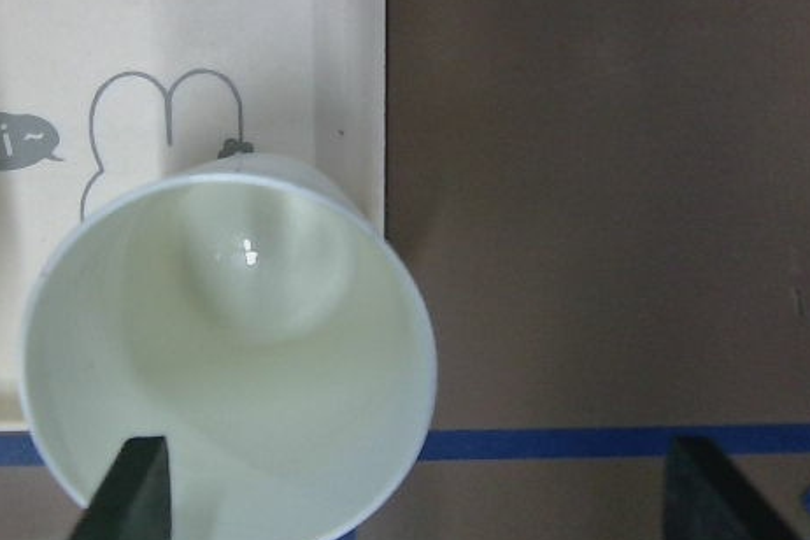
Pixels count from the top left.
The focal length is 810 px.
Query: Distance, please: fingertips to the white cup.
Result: Around 0.092 m to the white cup.
